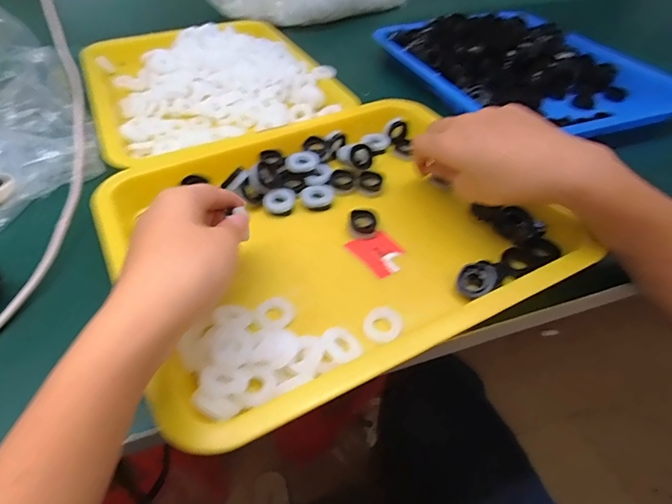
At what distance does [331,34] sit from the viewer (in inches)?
27.59

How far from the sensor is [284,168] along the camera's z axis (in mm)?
382

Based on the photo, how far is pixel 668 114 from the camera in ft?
1.543

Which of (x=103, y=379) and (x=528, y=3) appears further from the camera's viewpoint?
(x=528, y=3)

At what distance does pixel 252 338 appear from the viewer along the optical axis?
0.260 m

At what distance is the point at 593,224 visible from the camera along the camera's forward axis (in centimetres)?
30.1

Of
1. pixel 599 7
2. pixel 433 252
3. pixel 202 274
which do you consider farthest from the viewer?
pixel 599 7

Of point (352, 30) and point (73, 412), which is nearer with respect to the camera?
point (73, 412)

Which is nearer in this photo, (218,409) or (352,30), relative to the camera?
(218,409)

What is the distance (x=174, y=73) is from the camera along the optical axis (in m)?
0.481

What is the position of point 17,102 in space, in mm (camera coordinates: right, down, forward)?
(-322, -150, 402)

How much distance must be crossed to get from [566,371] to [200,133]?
2.752 feet

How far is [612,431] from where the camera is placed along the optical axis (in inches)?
34.85

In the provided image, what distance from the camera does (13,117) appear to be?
0.397 m

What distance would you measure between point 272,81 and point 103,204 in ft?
0.882

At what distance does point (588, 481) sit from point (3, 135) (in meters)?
1.139

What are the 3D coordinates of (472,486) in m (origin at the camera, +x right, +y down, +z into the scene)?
(0.155, 0.269, 0.500)

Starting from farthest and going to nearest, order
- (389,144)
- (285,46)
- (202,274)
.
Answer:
(285,46) → (389,144) → (202,274)

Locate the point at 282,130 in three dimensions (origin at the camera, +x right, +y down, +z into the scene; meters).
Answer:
(-0.052, -0.118, 0.407)

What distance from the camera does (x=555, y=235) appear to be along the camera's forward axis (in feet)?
1.124

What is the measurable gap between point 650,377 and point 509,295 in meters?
0.753

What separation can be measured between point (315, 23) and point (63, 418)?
0.683 meters

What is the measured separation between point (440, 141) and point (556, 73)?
12.95 inches
